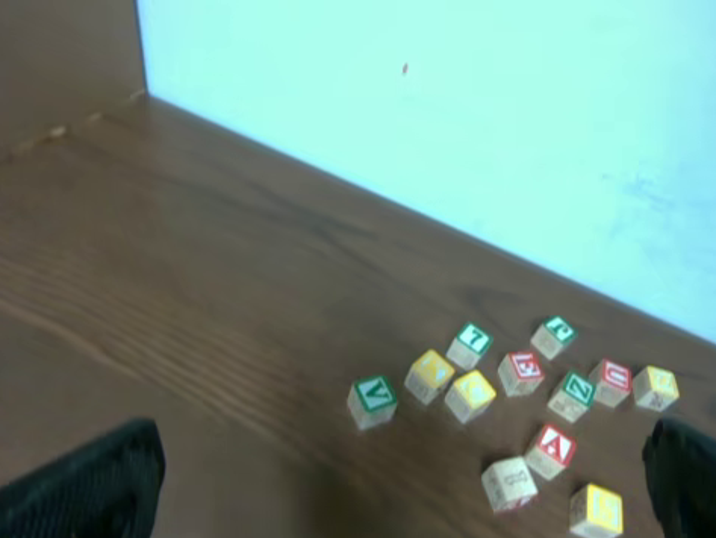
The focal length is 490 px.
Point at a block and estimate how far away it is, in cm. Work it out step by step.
Pixel: (432, 372)
Opposite edges: (412, 392), (444, 360)
Size in pixels = √((444 − 412)² + (392 − 360)²) = 45 px
Physical size ≈ 4.1 cm
Distance from the camera = focal length × physical size ÷ size in pixels = 490 × 4.1 ÷ 45 = 44.6 cm
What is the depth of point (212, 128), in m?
0.661
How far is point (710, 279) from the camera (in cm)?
55.3
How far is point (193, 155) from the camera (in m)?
0.611
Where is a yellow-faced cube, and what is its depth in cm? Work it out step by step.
Pixel: (468, 399)
Opposite edges: (451, 410), (486, 382)
Size in pixels = √((486 − 451)² + (410 − 382)²) = 45 px
Physical size ≈ 4.1 cm
Distance from the camera = focal length × physical size ÷ size in pixels = 490 × 4.1 ÷ 45 = 44.6 cm
